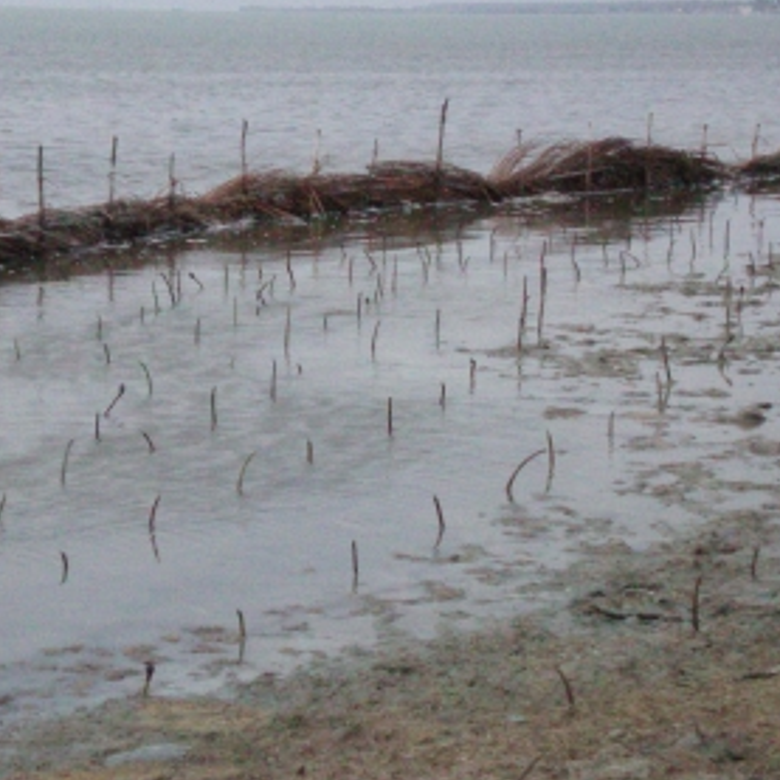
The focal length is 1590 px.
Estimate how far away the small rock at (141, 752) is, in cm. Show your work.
Edge pixels: (105, 758), (188, 749)
Physical span ≈ 24.7 cm
Apparent span = sqrt((188 - 105)^2 + (758 - 749)^2) = 83 px
Distance = focal length * physical span / apparent span = 1590 * 24.7 / 83 = 473.2 cm
